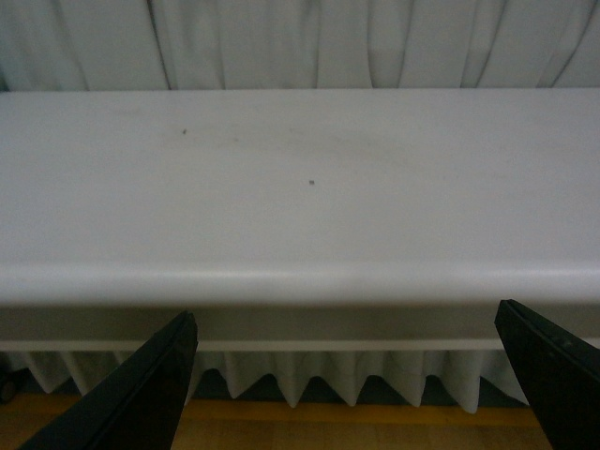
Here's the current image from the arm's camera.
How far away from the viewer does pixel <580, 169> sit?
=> ~384 mm
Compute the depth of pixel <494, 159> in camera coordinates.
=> ~401 mm
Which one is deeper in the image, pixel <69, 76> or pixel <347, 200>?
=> pixel <69, 76>
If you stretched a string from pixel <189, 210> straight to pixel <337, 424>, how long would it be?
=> ~733 mm
